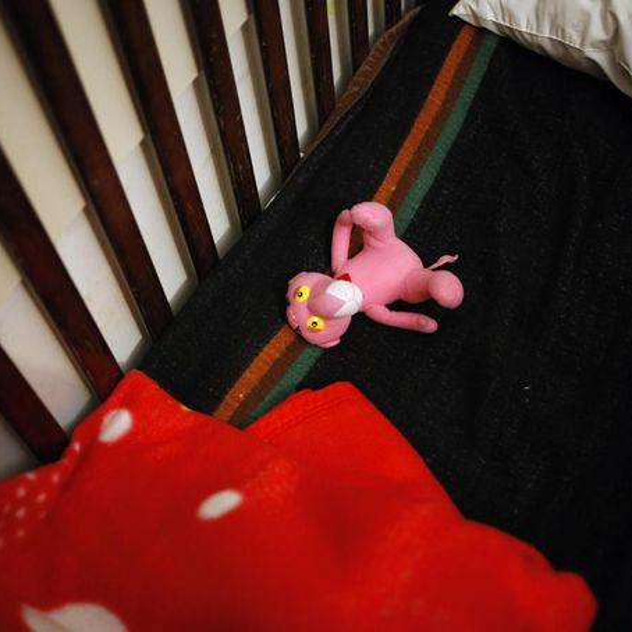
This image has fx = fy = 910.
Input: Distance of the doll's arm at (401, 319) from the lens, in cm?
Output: 112.1 centimeters.
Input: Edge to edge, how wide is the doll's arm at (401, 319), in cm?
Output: 1.9 centimeters.
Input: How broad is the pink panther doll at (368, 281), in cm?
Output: 14.4 centimeters.
